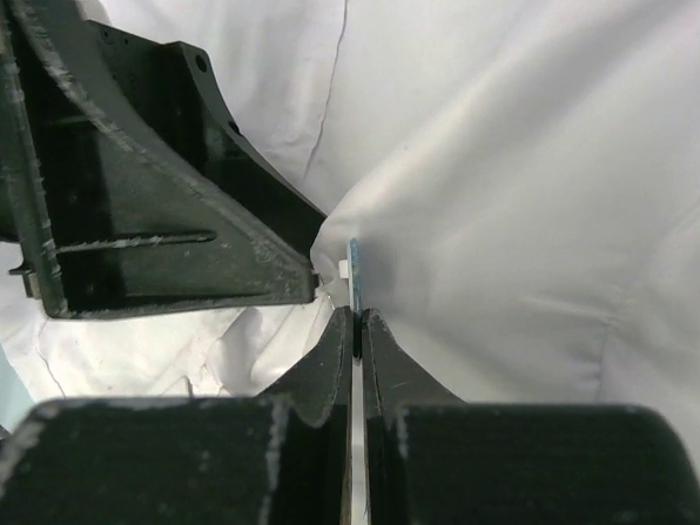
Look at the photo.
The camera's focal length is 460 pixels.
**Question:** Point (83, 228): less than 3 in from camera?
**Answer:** No.

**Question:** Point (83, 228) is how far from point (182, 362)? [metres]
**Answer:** About 0.120 m.

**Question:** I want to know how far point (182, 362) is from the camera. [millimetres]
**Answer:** About 251 mm.

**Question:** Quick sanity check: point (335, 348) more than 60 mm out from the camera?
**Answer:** Yes.

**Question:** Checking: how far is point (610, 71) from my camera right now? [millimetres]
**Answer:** About 138 mm.

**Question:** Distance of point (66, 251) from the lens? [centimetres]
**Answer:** About 14.5 cm.

